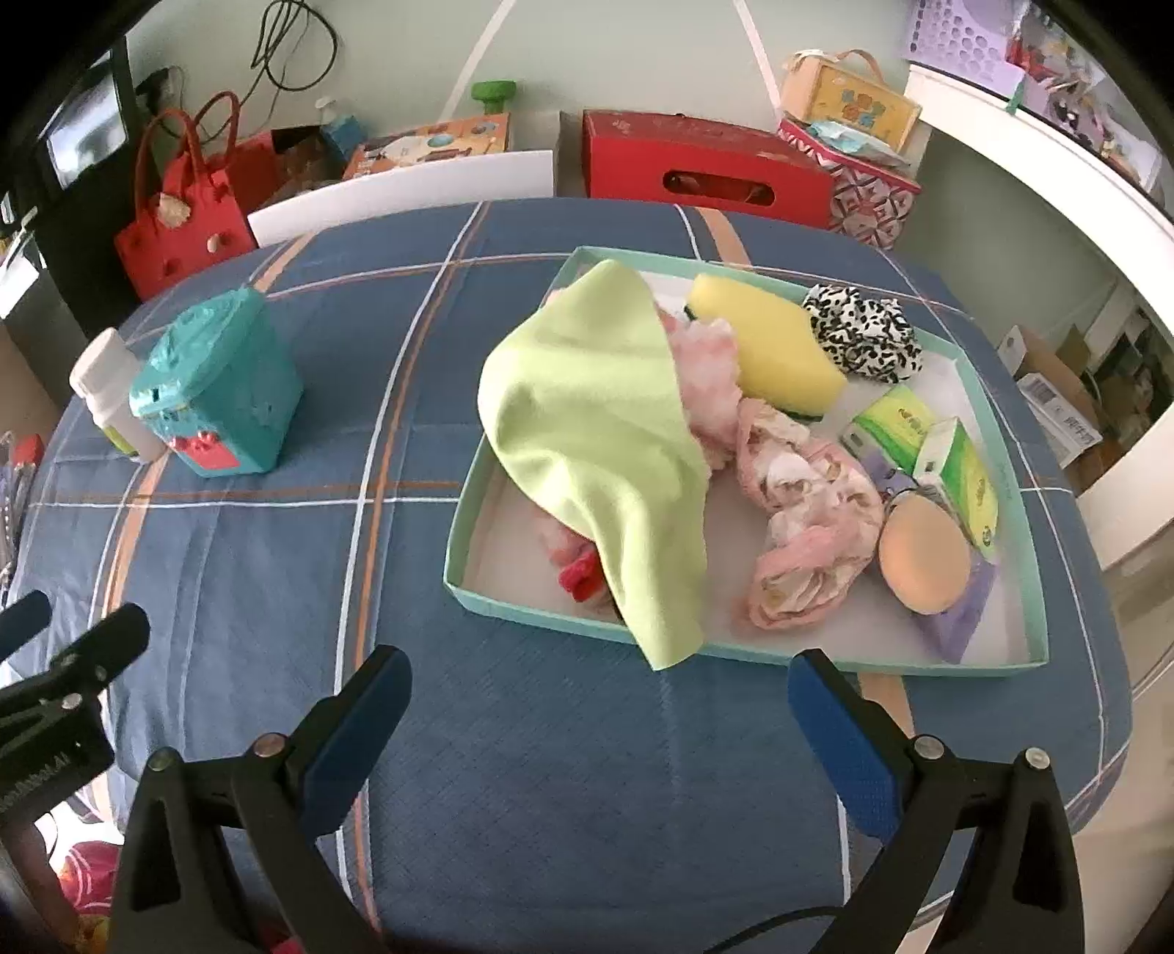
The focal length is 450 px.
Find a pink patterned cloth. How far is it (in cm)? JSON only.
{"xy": [825, 508], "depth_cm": 15.2}
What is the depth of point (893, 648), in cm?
16.7
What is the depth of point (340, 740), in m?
0.067
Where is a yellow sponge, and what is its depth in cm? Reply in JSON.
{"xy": [784, 365], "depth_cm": 18.2}
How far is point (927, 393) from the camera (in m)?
0.244
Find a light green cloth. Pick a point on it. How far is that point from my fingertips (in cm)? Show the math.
Where the fingertips would meet: at (598, 642), depth ~ 12.9 cm
Light green cloth: at (580, 409), depth ~ 14.1 cm
Forward = object depth - fingertip depth = 14.1 - 12.9 = 1.2 cm
Right of the fingertips ~ -0.6 cm
Down from the fingertips ~ -7.1 cm
Total distance = sqrt(forward**2 + right**2 + down**2) = sqrt(1.2**2 + (-0.6)**2 + (-7.1)**2) = 7.2 cm
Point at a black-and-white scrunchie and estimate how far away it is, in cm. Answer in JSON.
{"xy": [870, 339], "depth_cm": 21.8}
